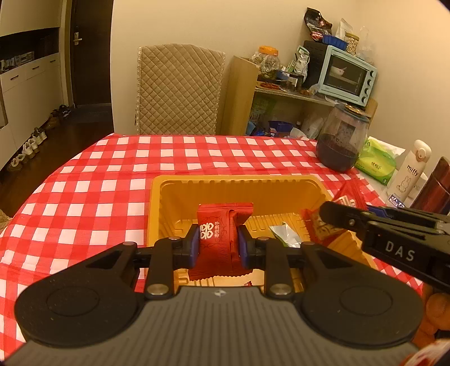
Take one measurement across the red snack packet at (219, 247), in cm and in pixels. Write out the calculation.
Physical span: about 5.3 cm
Edges: (219, 276), (221, 203)
Span in pixels = sqrt((221 - 219)^2 + (276 - 203)^2) = 73 px
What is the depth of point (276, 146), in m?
0.543
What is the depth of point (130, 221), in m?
0.291
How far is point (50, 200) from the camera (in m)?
0.285
